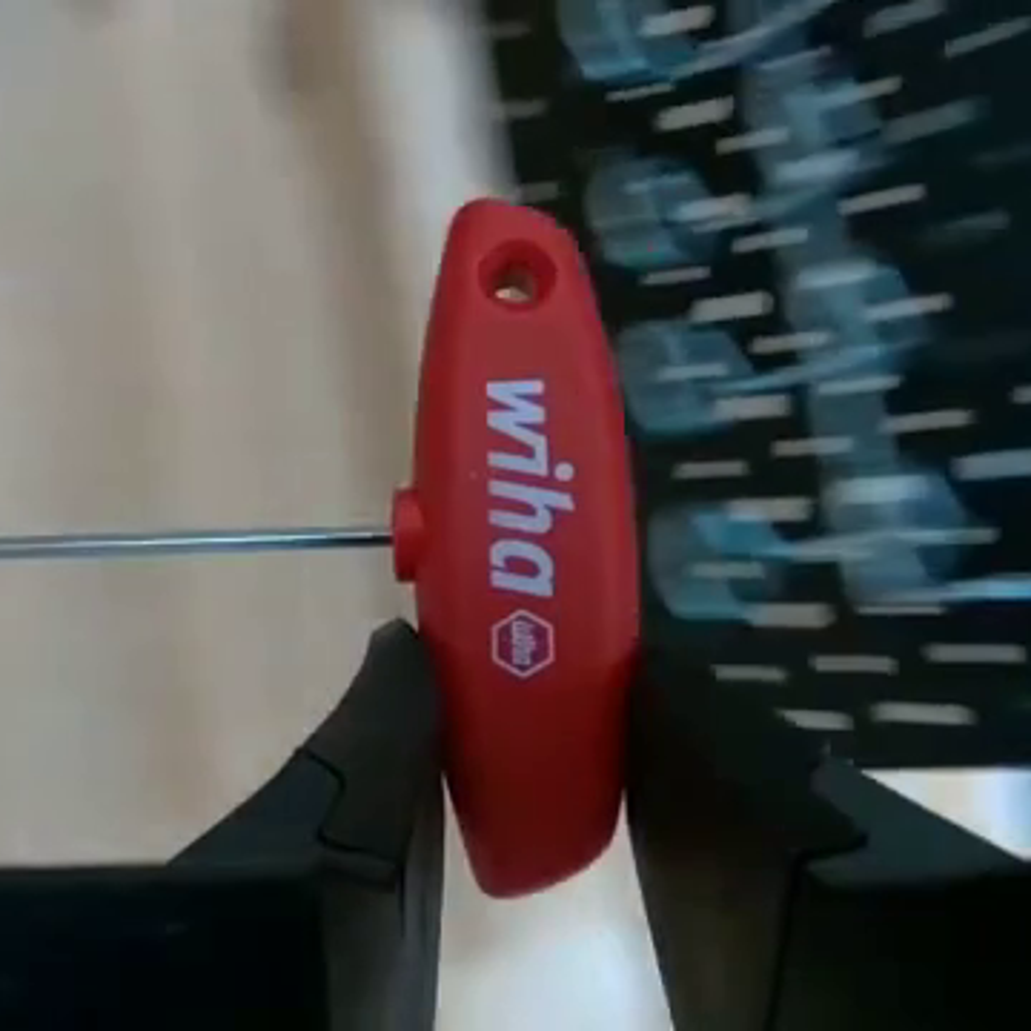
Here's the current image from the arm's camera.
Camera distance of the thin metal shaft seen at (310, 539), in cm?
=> 23.0 centimeters
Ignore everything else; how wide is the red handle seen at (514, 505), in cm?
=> 2.5 centimeters
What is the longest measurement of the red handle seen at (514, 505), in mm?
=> 74 millimeters
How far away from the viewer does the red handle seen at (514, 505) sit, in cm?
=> 9.6 centimeters
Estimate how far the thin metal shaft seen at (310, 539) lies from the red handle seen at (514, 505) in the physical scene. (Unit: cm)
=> 14.1 centimeters
